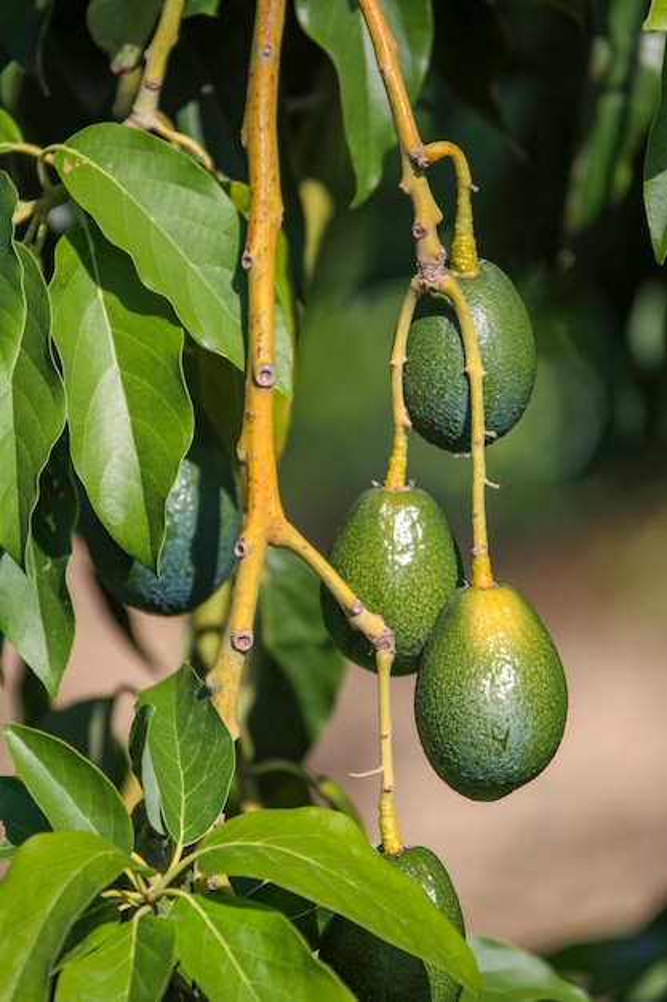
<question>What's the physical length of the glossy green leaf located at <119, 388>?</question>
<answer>16.6 cm.</answer>
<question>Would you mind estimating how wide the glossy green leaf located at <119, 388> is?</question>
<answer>5.6 cm.</answer>
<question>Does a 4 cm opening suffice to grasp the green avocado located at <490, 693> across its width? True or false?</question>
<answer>False.</answer>
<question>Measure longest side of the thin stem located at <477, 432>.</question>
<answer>14.1 cm.</answer>
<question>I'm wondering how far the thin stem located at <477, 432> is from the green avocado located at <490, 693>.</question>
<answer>11.9 cm.</answer>
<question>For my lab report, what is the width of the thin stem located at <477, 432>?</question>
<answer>0.6 cm.</answer>
